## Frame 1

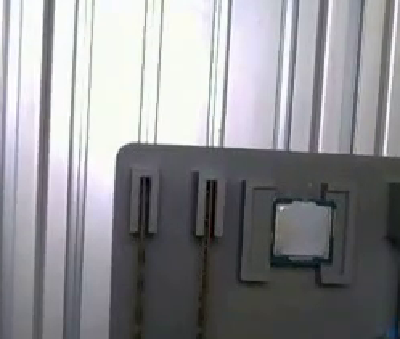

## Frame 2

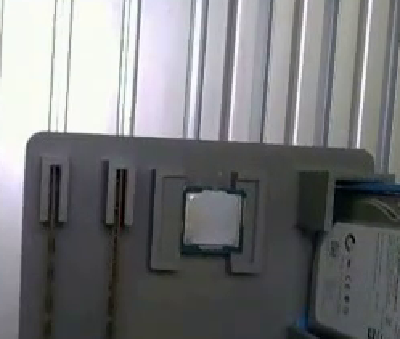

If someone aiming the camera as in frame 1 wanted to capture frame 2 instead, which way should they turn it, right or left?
Right.
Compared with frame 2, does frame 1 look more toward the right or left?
Left.
